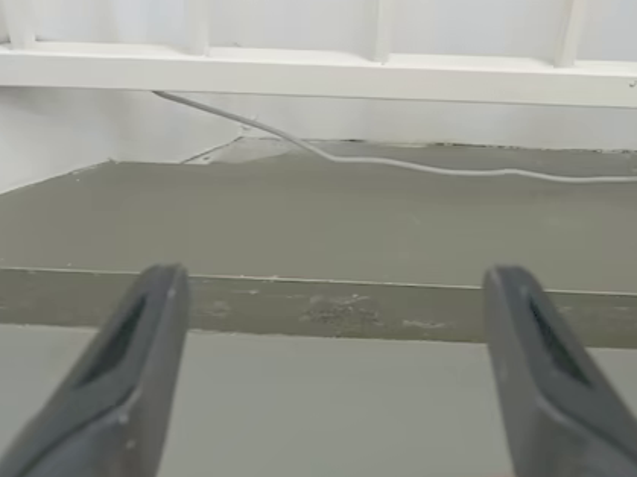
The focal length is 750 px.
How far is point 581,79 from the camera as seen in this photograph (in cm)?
77.3

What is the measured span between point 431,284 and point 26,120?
1.683ft

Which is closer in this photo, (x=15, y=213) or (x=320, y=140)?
(x=15, y=213)

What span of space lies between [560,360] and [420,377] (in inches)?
26.85

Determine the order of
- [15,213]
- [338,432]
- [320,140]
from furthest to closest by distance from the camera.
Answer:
1. [320,140]
2. [15,213]
3. [338,432]

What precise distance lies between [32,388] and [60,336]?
0.259ft

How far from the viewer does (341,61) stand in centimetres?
77.8

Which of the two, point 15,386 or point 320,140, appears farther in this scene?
point 320,140

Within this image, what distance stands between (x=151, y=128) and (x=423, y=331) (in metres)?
0.46

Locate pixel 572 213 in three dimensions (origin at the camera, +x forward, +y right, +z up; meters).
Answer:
(0.892, 0.304, 0.031)

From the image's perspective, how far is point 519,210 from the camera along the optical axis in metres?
0.90

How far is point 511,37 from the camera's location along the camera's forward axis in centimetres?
89.0

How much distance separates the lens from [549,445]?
84 mm

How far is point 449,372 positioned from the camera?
0.76 metres

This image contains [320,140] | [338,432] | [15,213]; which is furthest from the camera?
[320,140]

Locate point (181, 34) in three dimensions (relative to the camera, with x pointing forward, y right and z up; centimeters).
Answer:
(88.2, -16.2, 24.3)

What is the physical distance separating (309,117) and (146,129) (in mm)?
234

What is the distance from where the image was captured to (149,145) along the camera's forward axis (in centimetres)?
99.3

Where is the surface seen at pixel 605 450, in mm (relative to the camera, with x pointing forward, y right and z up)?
(77, 30, -22)

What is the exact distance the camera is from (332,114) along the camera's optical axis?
107.1cm

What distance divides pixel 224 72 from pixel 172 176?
21.0 cm

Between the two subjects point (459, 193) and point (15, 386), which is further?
point (459, 193)

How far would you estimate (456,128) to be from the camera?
1.07 m
